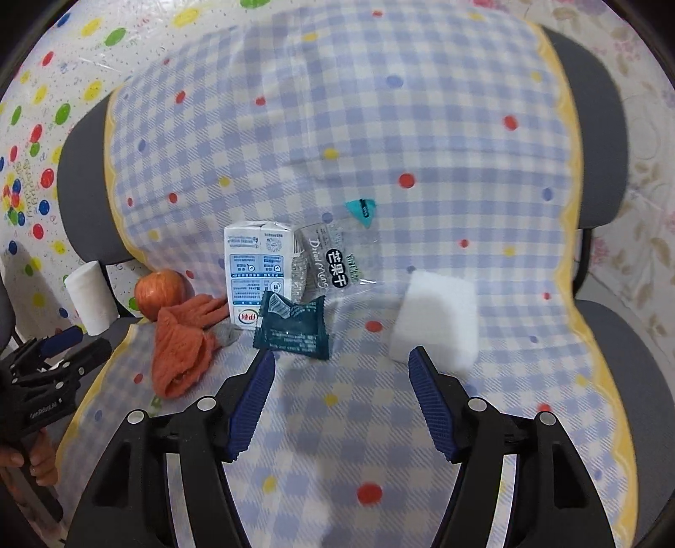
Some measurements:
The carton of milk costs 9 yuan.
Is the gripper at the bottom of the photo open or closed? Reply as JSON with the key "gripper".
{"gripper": "open"}

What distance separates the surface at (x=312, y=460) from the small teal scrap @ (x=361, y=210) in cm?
21.9 centimetres

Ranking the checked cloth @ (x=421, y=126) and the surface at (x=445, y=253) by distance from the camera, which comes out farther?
the surface at (x=445, y=253)

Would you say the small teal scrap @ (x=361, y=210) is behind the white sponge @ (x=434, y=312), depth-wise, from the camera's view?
yes

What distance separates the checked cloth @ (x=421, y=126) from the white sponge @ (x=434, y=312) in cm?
16.6 centimetres

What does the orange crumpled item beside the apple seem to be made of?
It seems to be made of soft fabric.

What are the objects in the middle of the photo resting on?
They are resting on a blue and white checked cloth draped over grey seating.

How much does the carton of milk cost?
9 yuan

